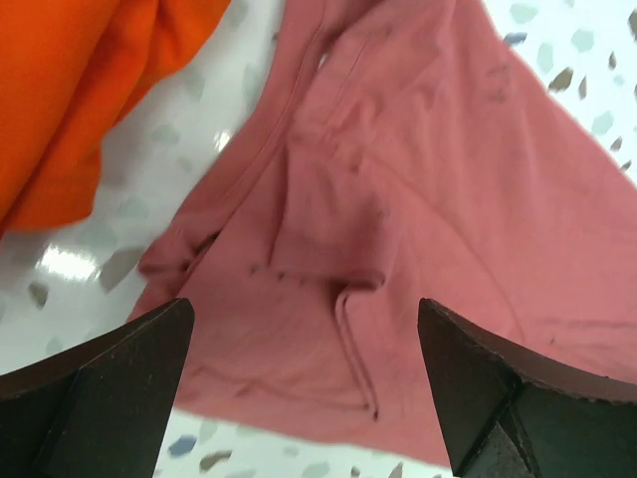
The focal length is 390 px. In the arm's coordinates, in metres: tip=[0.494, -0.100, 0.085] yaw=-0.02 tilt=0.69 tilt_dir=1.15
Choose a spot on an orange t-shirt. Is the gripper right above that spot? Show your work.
Orange t-shirt: pixel (81, 59)
Going straight down, the gripper lands at: (280, 275)
Gap right in the picture ~ -0.068 m
Gap up in the picture ~ 0.085 m
Picture right, in the arm's axes = (cos(yaw), sin(yaw)) = (cos(-0.02), sin(-0.02)) = (1.000, -0.020)
Picture up, in the arm's axes = (-sin(yaw), cos(yaw)) = (0.020, 1.000)
Move = gap right * picture right + gap up * picture up = -0.068 * (1.000, -0.020) + 0.085 * (0.020, 1.000) = (-0.066, 0.086) m
Goal = tip + move = (0.494, -0.100) + (-0.066, 0.086) = (0.428, -0.014) m
Distance to move = sqrt((-0.066)**2 + 0.086**2) = 0.108 m
Lined up (within 0.02 m)? 0.108 >= 0.02, so no
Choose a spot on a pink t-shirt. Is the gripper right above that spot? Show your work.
Pink t-shirt: pixel (412, 169)
Going straight down, the gripper lands at: (280, 275)
Gap right in the picture ~ 0.082 m
Gap up in the picture ~ 0.049 m
Picture right, in the arm's axes = (cos(yaw), sin(yaw)) = (cos(-0.02), sin(-0.02)) = (1.000, -0.020)
Picture up, in the arm's axes = (-sin(yaw), cos(yaw)) = (0.020, 1.000)
Move = gap right * picture right + gap up * picture up = 0.082 * (1.000, -0.020) + 0.049 * (0.020, 1.000) = (0.083, 0.047) m
Goal = tip + move = (0.494, -0.100) + (0.083, 0.047) = (0.577, -0.053) m
Distance to move = sqrt(0.083**2 + 0.047**2) = 0.095 m
Lined up (within 0.02 m)? 0.095 >= 0.02, so no
